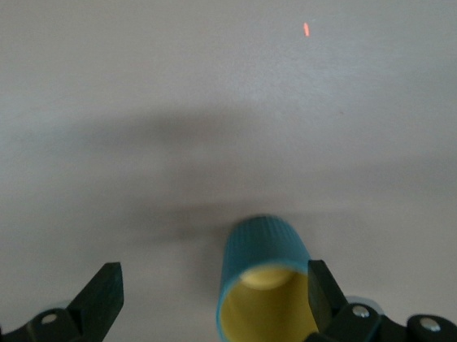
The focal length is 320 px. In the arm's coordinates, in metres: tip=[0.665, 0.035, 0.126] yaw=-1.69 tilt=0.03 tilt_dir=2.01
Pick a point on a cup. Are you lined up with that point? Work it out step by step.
Cup: at (263, 309)
Where the gripper would land: (226, 198)
Error right in the image ≈ 0.033 m
Error up in the image ≈ -0.096 m
Image right, in the arm's axes = (cos(yaw), sin(yaw)) = (cos(-1.69), sin(-1.69)) = (-0.119, -0.993)
Image up, in the arm's axes = (-sin(yaw), cos(yaw)) = (0.993, -0.119)
Move = error right × image right + error up × image up = 0.033 × (-0.119, -0.993) + (-0.096) × (0.993, -0.119) = (-0.099, -0.021) m
Goal = tip + move = (0.665, 0.035) + (-0.099, -0.021) = (0.566, 0.014) m
Length of the move = √((-0.099)² + (-0.021)²) = 0.101 m
Lined up (within 0.02 m)? 0.101 ≥ 0.02, so no
